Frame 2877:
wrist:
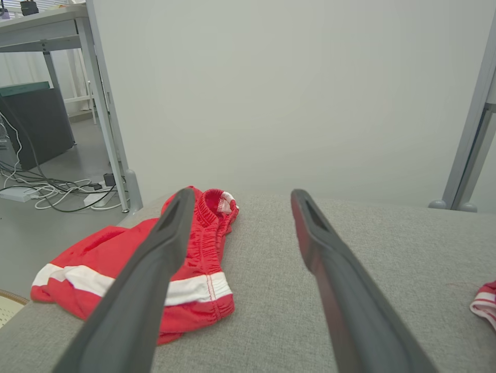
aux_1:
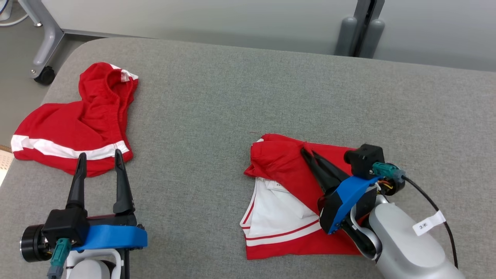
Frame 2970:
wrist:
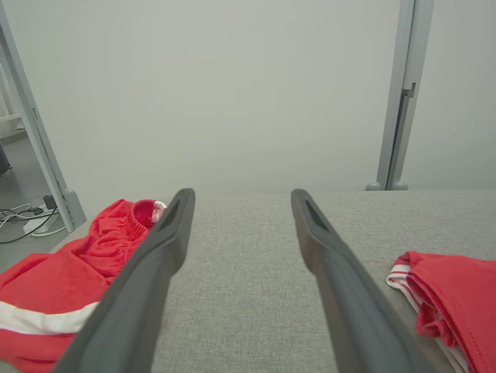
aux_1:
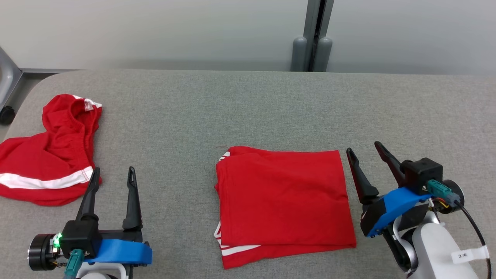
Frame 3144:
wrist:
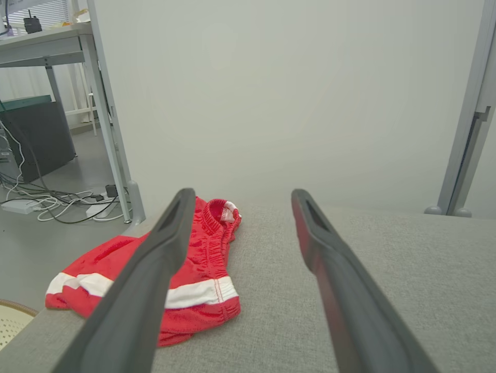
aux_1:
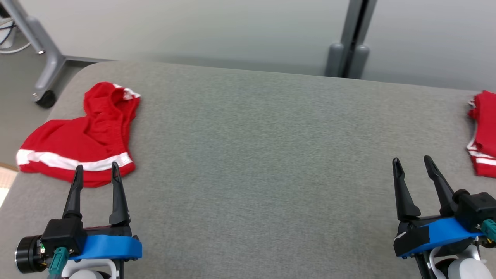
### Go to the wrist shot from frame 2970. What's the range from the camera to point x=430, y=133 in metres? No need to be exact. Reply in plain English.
Estimated at 0.63m.

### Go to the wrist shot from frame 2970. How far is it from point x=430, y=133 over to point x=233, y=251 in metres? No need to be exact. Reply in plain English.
About 0.62m, straight-line.

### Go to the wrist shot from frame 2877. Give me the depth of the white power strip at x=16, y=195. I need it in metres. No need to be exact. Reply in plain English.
The camera is 1.26m from the white power strip at x=16, y=195.

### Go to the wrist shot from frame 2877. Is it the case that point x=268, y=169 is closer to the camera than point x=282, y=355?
No.

